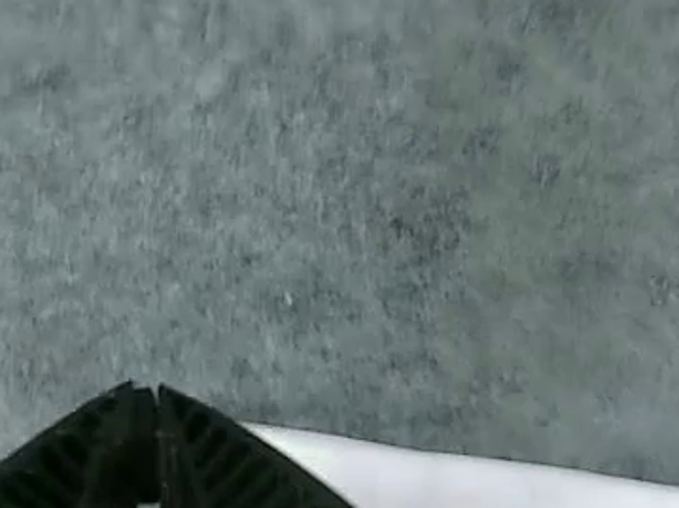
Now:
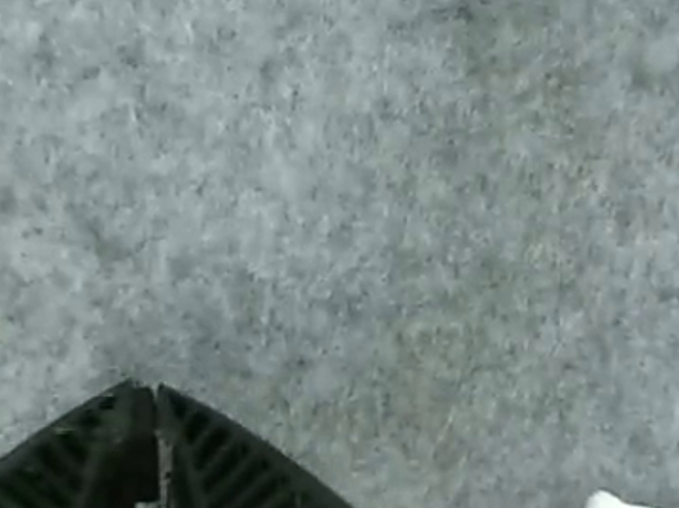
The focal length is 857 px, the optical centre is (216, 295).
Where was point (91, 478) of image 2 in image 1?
on the gripper
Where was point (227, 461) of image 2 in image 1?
on the gripper
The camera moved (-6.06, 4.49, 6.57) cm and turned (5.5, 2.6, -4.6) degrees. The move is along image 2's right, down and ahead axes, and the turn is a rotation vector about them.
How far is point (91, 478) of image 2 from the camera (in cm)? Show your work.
Match in image 1: it moves with the camera, so can't triangulate
Depth ≈ 11.1 cm
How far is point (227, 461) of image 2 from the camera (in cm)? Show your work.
Match in image 1: it moves with the camera, so can't triangulate
Depth ≈ 11.7 cm
